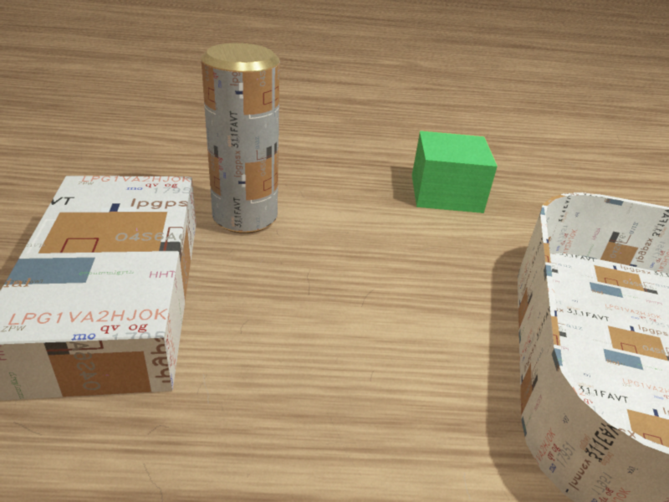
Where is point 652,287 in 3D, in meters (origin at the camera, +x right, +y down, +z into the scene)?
(0.240, 0.027, 0.397)

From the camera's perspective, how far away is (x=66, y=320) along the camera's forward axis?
26.9 cm

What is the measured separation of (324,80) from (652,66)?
614 millimetres

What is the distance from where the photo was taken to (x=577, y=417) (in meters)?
0.240

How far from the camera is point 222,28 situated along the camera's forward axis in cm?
91.1

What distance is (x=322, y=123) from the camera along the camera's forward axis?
61.0 centimetres

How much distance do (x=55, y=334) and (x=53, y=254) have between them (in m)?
0.069

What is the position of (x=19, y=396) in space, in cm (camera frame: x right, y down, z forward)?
(-16.6, 7.6, 27.7)

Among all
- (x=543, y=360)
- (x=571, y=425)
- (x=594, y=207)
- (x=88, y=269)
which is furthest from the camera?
(x=594, y=207)

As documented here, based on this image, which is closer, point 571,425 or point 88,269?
point 571,425

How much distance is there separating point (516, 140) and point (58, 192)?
0.481 meters

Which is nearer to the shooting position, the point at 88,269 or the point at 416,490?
the point at 416,490

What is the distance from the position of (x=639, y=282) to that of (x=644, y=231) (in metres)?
0.039

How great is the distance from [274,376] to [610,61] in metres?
0.915

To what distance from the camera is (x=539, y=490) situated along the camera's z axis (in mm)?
260

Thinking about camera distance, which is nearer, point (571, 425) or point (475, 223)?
point (571, 425)

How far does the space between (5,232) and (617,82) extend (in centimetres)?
86.0

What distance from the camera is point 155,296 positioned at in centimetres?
28.9

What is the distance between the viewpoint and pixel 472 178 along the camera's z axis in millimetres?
453

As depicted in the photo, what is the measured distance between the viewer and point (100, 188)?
375 mm

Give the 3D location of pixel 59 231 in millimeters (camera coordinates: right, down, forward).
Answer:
(-173, -12, 330)

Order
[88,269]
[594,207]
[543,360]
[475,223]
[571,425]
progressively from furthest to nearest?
1. [475,223]
2. [594,207]
3. [88,269]
4. [543,360]
5. [571,425]

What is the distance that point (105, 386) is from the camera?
0.924 feet
